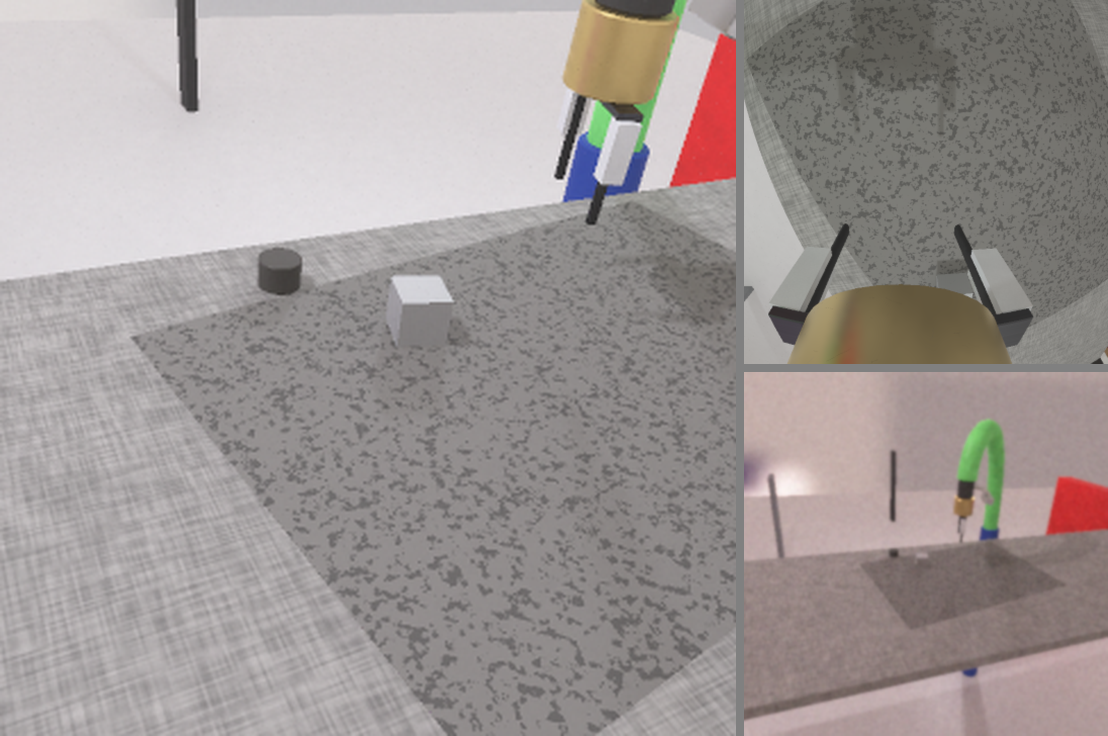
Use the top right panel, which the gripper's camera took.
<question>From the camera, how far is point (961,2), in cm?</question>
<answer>18.6 centimetres or so.</answer>
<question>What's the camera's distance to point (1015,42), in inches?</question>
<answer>Somewhere near 7.9 inches.</answer>
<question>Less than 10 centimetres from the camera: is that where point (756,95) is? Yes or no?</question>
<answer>no</answer>
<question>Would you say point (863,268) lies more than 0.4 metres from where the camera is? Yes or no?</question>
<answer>no</answer>
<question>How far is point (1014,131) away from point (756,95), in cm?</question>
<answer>30.8 centimetres or so.</answer>
